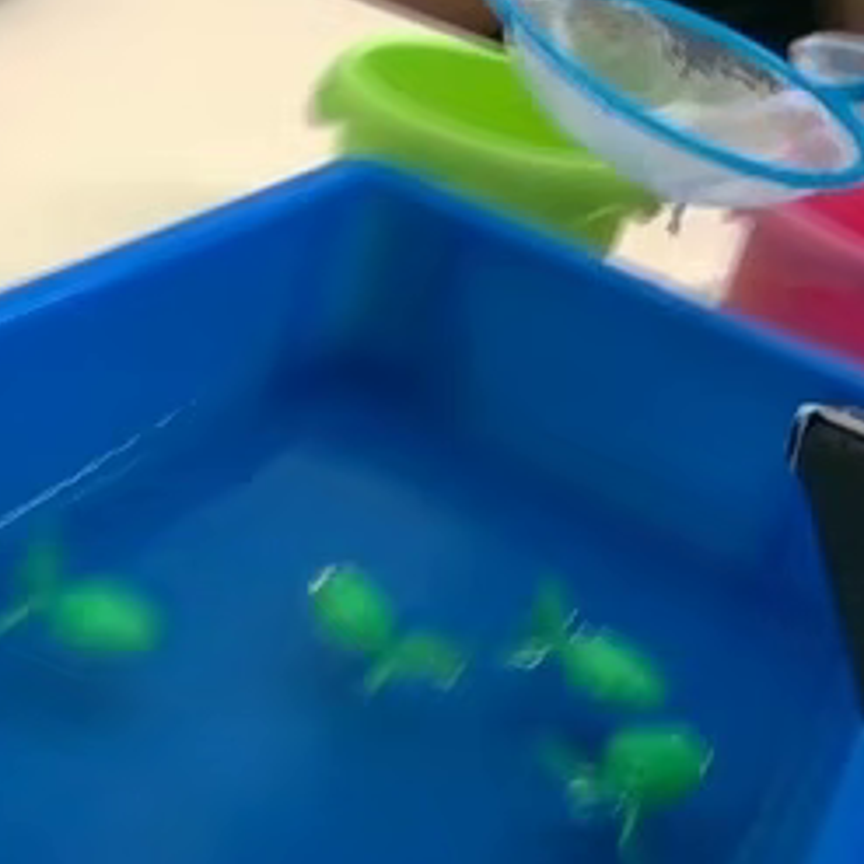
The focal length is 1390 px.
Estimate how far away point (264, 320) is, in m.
0.388
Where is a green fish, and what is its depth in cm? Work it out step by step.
Position in the image: (103, 617)
Edges: (19, 592), (128, 655)
Apparent size = √((128 − 19)² + (655 − 592)²) = 126 px
Actual size ≈ 2.9 cm
Depth = focal length × actual size ÷ apparent size = 1390 × 2.9 ÷ 126 = 32.0 cm
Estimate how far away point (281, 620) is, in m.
0.320
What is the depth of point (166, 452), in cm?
36.1
